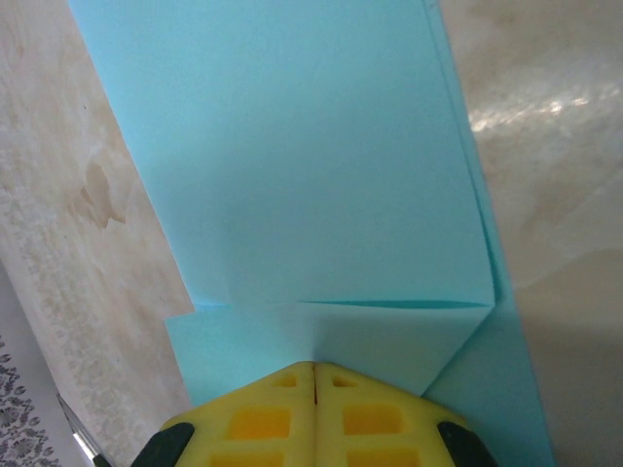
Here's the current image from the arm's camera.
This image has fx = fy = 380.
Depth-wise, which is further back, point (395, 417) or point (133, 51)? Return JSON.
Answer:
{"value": "point (133, 51)"}
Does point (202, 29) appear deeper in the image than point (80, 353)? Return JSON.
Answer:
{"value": false}
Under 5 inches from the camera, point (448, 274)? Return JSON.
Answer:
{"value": true}
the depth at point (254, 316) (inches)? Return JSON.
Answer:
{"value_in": 4.1}
